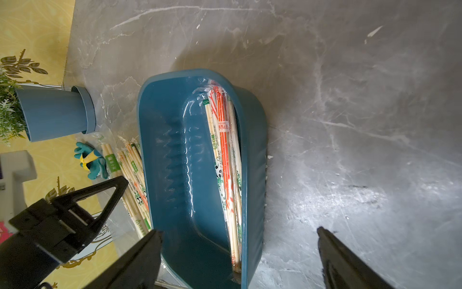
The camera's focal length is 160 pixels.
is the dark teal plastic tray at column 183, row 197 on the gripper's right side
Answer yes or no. No.
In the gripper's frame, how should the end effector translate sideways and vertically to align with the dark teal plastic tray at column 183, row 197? Left by 3.3 inches; down by 4.1 inches.
